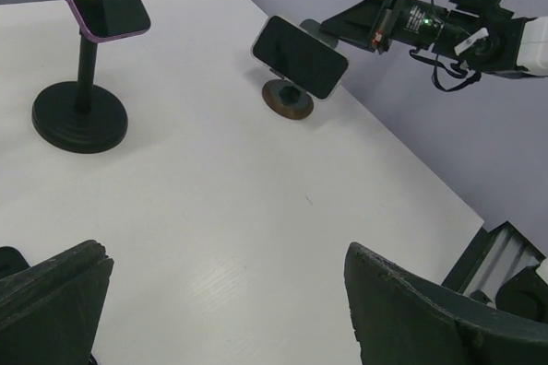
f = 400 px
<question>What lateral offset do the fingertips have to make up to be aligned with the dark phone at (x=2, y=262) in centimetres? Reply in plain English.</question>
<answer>To line the gripper up with the dark phone at (x=2, y=262), it needs to move 21.0 centimetres to the left.</answer>
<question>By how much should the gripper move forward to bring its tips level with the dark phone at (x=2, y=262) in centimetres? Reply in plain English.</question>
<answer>Moving straight along its axis, the tool tip reaches the level of the dark phone at (x=2, y=262) after 10.3 centimetres.</answer>
